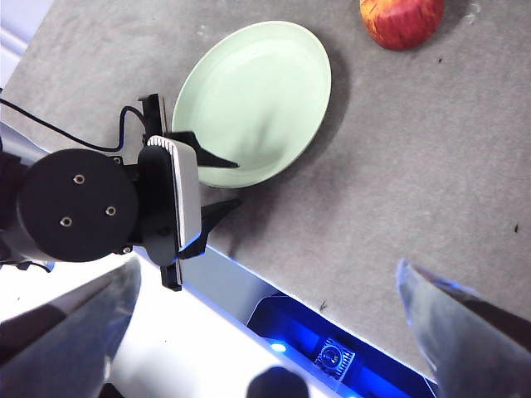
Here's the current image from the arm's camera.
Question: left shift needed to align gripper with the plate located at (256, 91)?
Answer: Yes.

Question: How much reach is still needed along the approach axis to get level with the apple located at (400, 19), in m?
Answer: 0.235

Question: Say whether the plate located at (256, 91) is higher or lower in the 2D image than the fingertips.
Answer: Higher.

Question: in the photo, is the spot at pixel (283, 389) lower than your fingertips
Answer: Yes.

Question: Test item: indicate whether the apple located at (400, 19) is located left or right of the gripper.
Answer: right

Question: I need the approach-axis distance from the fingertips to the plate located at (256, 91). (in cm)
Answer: 33.7

